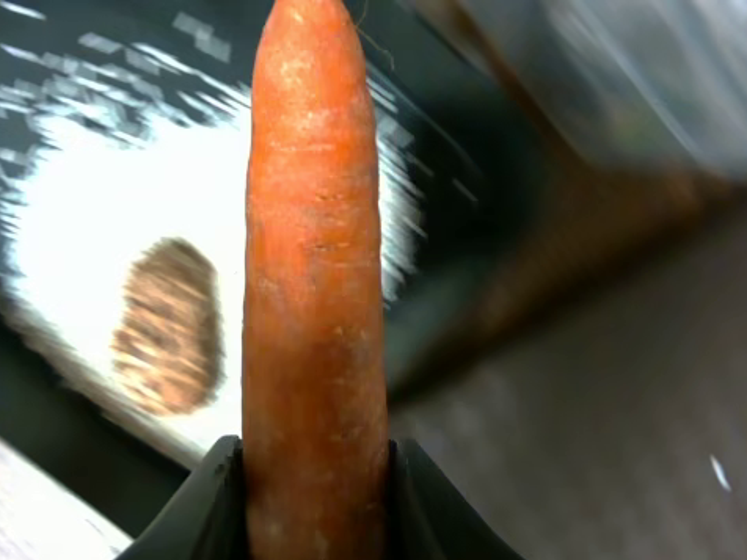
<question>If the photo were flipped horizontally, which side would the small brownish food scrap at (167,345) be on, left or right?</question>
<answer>right</answer>
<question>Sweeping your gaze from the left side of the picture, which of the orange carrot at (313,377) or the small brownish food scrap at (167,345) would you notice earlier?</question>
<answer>the small brownish food scrap</answer>
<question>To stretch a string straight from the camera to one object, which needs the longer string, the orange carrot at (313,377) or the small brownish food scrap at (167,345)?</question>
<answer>the small brownish food scrap</answer>
